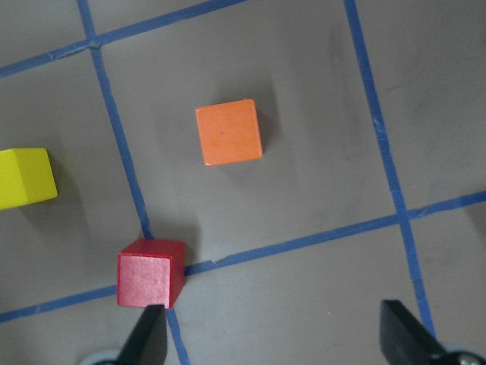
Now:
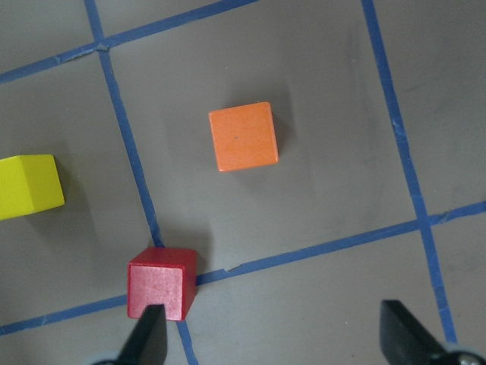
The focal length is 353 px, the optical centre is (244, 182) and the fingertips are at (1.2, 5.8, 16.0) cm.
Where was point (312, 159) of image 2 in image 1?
[296, 154]
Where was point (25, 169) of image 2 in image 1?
[19, 162]
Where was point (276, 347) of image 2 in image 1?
[262, 335]
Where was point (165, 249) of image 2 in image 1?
[154, 241]
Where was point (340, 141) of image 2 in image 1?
[323, 138]
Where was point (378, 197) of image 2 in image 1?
[360, 192]
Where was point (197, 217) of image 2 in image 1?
[186, 210]
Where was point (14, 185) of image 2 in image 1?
[7, 177]
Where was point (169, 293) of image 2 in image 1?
[157, 282]
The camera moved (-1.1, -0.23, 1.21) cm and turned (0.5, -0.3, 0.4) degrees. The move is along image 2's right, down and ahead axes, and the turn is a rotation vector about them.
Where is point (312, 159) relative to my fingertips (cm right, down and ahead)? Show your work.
Same point in image 1: (296, 154)
Lens distortion: small
Without the rotation = (296, 154) rotated by (-0.5, 0.3, -0.4) degrees = (298, 157)
Shift in x = 298 - 312 = -14 px
Pixels from centre = 298 - 244 = 54 px
Depth = (focal length · move right - pixels from centre · move ahead) / shift = (353 · (-1.1) - 54 · 1.21) / (-14) = (-388.3 - 65.34) / (-14) = -453.64 / (-14) = 32.4 cm
Right of the camera = (x - centre x) · depth / focal length = (312 - 244) · 32.4 / 353 = 6.2 cm
Down from the camera = (y - centre y) · depth / focal length = (159 - 182) · 32.4 / 353 = -2.1 cm
Offset = (right, down, depth) - fingertips = (6.2, -2.1, 32.4) - (1.2, 5.8, 16.0) = (5.0, -7.9, 16.4) cm
Would closing now pinch that exact spot? no
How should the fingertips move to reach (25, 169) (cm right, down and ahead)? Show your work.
Same point in image 1: (19, 162)
Lens distortion: small
Without the rotation = (19, 162) rotated by (-0.5, 0.3, -0.4) degrees = (22, 167)
Shift in x = 22 - 25 = -3 px, too small to triangulate
Depth ≈ 29.4 cm
Right of the camera = (x - centre x) · depth / focal length = (25 - 244) · 29.4 / 353 = -18.2 cm
Down from the camera = (y - centre y) · depth / focal length = (169 - 182) · 29.4 / 353 = -1.1 cm
Offset = (right, down, depth) - fingertips = (-18.2, -1.1, 29.4) - (1.2, 5.8, 16.0) = (-19.4, -6.9, 13.4) cm
Would closing now pinch that exact spot? no
